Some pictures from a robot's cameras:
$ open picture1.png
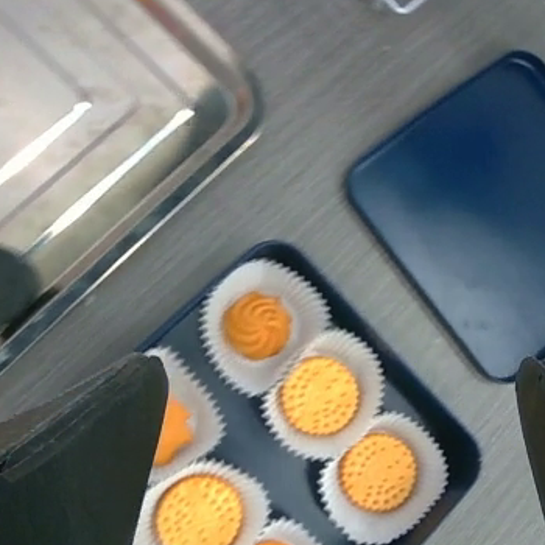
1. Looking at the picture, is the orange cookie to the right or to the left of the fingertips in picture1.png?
right
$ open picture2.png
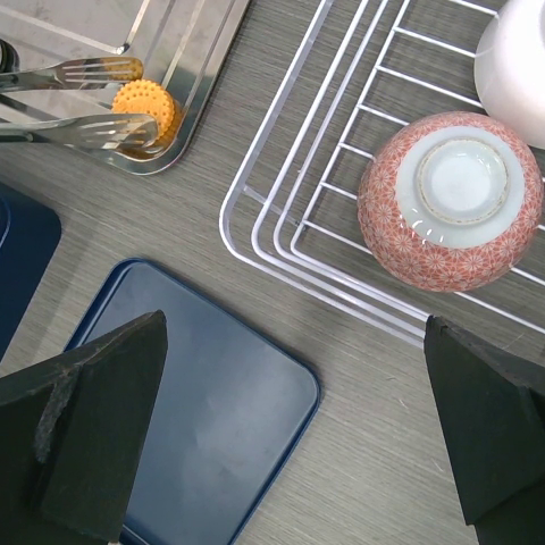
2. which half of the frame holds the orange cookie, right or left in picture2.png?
left
